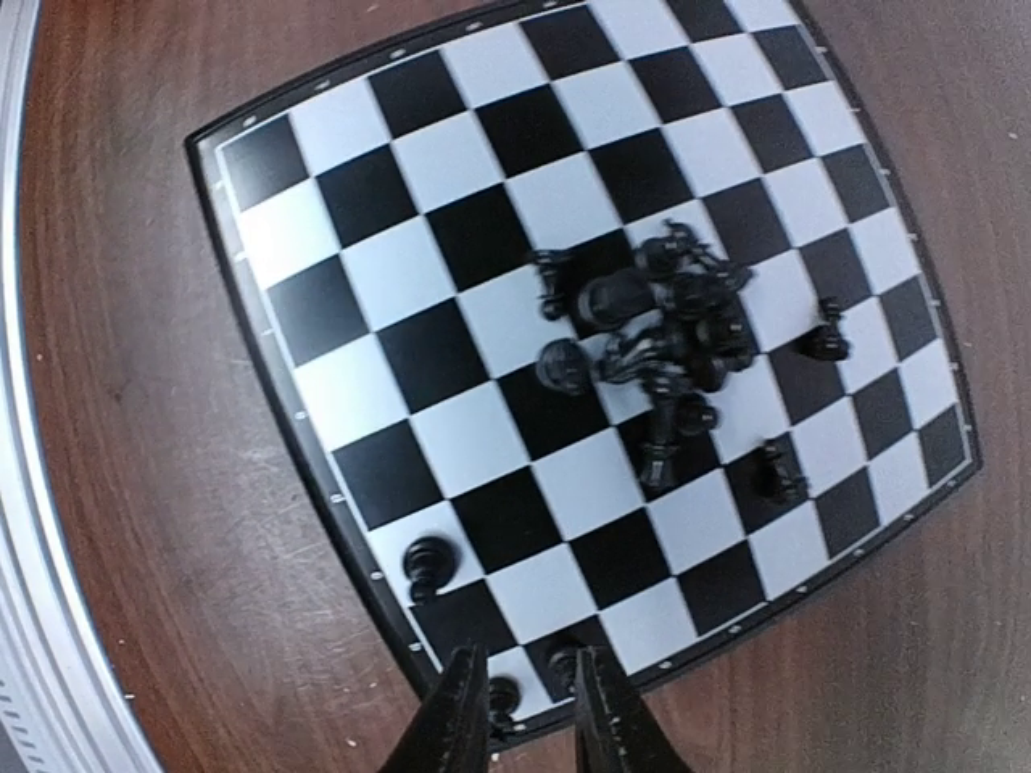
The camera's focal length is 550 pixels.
Before I do anything, I need to know how wide the black pawn at <430, 562> is.
approx. 1.8 centimeters
Please report the distance between the lens and the black-and-white checkered board at <384, 197>.
approx. 18.2 centimeters
How far would I have to move to get from the black pawn at <430, 562> to the black-and-white checkered board at <384, 197> in a straight line?
approx. 12.9 centimeters
Distance of the black pawn at <430, 562> from the lens?
approx. 18.2 centimeters
